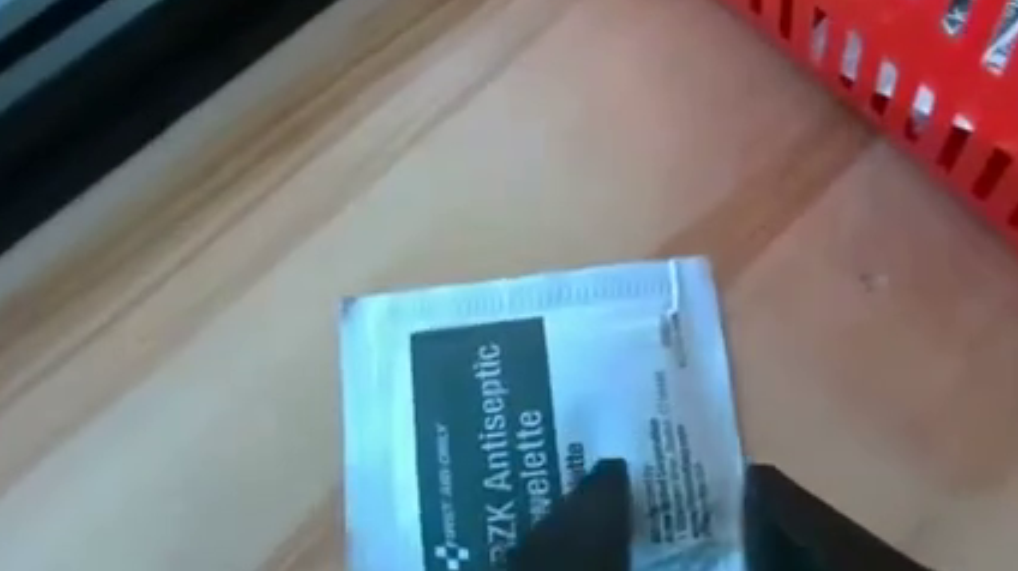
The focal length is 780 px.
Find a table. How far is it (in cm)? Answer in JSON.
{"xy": [959, 418], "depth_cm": 10.3}
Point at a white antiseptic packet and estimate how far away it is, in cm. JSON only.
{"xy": [539, 447], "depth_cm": 10.5}
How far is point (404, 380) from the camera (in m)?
0.109
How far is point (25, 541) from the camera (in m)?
0.103
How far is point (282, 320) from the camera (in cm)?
11.2
